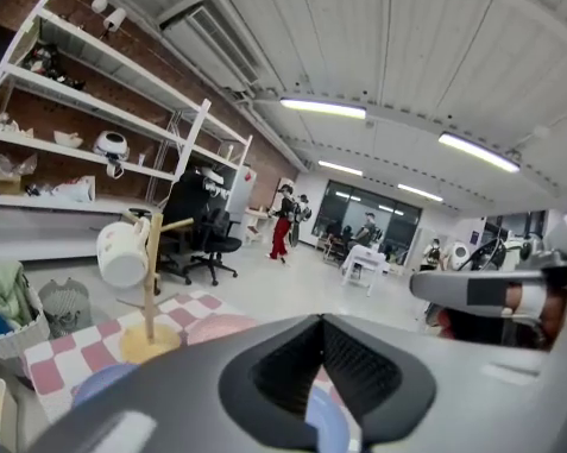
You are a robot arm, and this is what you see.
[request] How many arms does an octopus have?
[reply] An octopus has eight arms.
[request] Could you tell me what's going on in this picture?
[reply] A black gripper reaches over a table with plates and a mug on a wooden stand, in a bright workspace with shelves, chairs and people in the background.
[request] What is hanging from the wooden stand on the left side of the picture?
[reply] It's a white mug.
[request] What's the camera depth reading for the spot at (438, 148)? In metres, please.
[reply] 2.13
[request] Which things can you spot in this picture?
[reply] I can see a black gripper, a mug on a wooden stand, pink and blue plates, a checkered cloth, shelves, office chairs, a white table, ceiling lights and some people.
